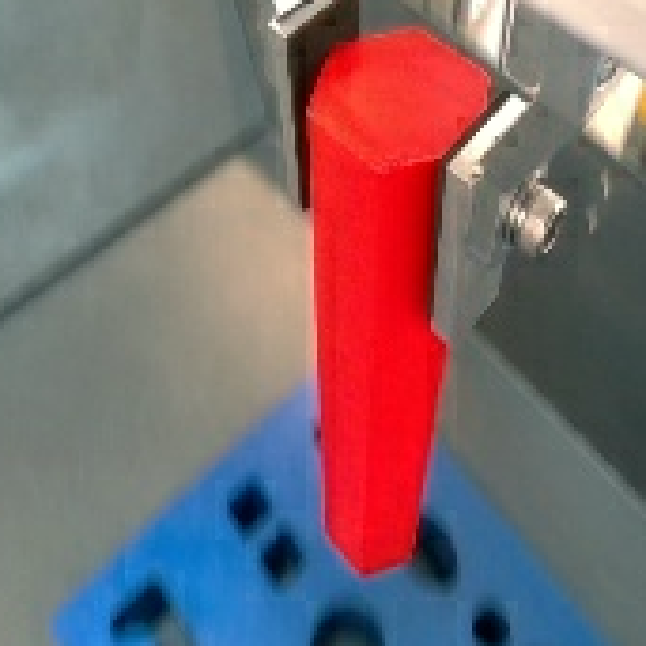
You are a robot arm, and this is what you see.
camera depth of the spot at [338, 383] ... 6.5 in.
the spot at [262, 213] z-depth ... 21.9 in.
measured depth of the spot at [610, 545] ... 15.7 in.
